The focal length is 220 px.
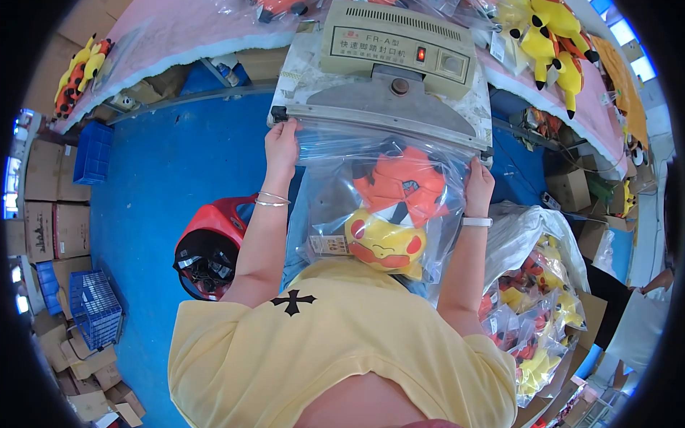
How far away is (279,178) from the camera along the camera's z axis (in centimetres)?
35.9

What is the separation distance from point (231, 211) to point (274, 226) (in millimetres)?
422

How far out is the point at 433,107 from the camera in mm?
343

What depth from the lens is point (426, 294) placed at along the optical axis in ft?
1.673

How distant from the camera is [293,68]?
395 mm

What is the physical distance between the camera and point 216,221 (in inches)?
24.53

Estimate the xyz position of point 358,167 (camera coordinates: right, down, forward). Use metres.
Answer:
(0.029, -0.085, 0.401)

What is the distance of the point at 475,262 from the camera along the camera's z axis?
13.46 inches

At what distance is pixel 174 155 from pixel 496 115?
82.21 inches

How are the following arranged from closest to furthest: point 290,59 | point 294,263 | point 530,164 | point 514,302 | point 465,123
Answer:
point 465,123 → point 290,59 → point 294,263 → point 514,302 → point 530,164

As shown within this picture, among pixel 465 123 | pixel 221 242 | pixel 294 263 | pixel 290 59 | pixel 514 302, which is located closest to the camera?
pixel 465 123

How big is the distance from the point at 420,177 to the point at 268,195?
0.253 metres

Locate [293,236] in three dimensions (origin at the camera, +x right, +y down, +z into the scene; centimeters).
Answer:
(-11.9, 5.5, 53.6)

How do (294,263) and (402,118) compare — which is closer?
(402,118)

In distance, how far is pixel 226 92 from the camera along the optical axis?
40.08 inches

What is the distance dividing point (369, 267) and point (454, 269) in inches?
6.81

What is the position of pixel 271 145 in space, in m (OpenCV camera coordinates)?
(-0.124, -0.118, 0.358)

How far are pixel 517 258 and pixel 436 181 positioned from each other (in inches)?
20.34

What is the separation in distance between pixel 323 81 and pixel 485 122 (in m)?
0.371

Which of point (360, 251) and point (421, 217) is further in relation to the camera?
point (360, 251)

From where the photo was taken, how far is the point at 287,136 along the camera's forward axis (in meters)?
0.354

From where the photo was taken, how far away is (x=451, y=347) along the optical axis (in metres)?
0.198
